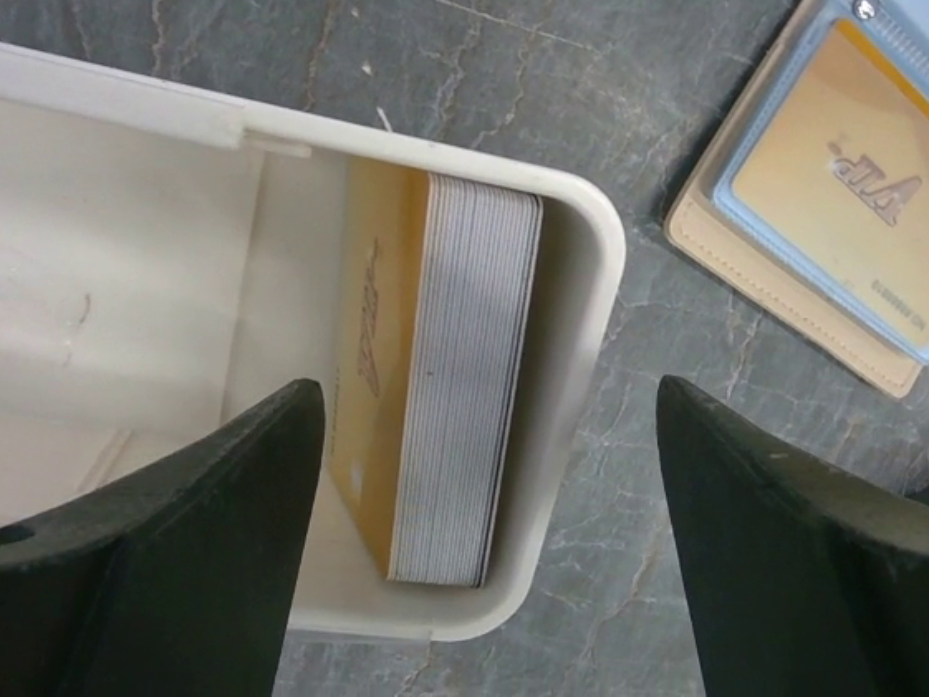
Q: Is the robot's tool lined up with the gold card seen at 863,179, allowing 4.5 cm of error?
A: no
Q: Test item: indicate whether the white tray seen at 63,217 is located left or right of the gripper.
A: left
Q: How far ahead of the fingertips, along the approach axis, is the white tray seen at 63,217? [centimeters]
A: 3.9
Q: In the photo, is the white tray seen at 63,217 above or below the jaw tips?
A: above
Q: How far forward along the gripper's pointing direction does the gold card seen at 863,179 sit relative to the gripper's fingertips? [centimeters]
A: 6.6
